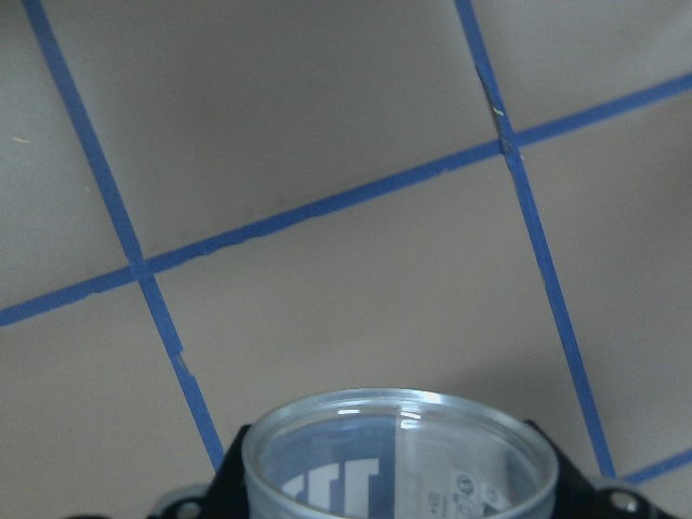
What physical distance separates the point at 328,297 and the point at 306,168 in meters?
0.081

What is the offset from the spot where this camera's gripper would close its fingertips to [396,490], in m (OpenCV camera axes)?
(0.011, 0.051, 0.078)

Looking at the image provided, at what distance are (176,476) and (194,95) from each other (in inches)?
9.09

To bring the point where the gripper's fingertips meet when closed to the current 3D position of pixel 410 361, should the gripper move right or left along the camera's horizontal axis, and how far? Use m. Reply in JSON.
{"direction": "right", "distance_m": 0.028}

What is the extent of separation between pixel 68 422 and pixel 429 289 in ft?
0.767

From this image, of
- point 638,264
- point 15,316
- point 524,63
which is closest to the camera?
point 15,316

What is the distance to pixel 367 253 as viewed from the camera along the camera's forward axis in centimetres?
31.3

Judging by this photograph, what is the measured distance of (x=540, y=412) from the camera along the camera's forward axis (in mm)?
336

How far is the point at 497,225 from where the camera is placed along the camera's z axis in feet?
1.054

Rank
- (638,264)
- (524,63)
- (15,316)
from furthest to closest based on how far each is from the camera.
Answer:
(638,264) > (524,63) > (15,316)

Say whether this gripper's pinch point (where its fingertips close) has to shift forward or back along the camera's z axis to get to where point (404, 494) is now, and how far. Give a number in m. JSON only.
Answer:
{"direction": "forward", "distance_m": 0.076}

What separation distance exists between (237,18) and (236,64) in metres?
0.026

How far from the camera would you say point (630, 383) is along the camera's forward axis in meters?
0.342

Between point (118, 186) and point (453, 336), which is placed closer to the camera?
point (118, 186)

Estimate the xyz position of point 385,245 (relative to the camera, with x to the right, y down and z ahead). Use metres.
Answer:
(0.024, -0.010, 0.314)

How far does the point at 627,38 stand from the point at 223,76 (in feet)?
0.843

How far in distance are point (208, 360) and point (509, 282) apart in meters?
0.197

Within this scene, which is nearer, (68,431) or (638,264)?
(68,431)

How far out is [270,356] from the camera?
0.311 metres

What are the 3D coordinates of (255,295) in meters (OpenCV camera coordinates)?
(-0.056, 0.021, 0.307)

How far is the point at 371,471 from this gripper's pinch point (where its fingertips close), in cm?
9.5

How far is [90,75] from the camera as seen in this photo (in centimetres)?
28.5

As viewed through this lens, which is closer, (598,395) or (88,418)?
(88,418)

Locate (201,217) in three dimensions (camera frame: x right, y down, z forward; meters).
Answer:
(-0.087, -0.026, 0.299)

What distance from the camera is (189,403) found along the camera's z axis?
307 mm

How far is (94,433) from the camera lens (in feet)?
0.990

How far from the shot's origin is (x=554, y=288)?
1.081 feet
